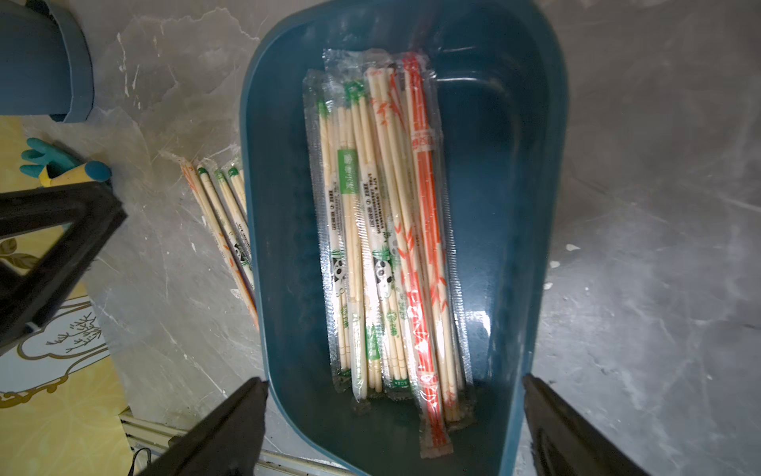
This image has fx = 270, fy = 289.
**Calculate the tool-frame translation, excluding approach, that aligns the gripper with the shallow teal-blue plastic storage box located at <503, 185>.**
Right: 7.2 cm, up: 4.2 cm.

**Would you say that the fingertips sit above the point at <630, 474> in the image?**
Yes.

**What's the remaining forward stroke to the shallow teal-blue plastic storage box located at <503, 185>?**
Approx. 9.9 cm.

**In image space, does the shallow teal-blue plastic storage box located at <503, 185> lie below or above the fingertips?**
Above.

